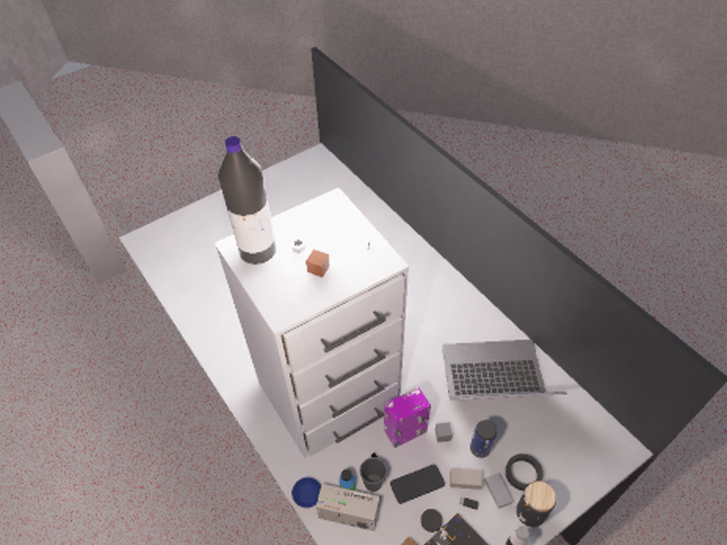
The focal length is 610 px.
Is the laptop at (492, 370) located more distant from the camera compared to the jar at (483, 439)?
Yes
Which of these is closer to the viewer: the phone at (417, 484) or the point at (295, 370)?
The point at (295, 370)
Give the depth of the point at (497, 373) relative to the camera. Answer in meters.
1.93 m
Tell me which of the point at (499, 384) and the point at (351, 512) sits nearer to the lens.
The point at (351, 512)
what depth is the point at (500, 348) at
Answer in meters.
1.99 m
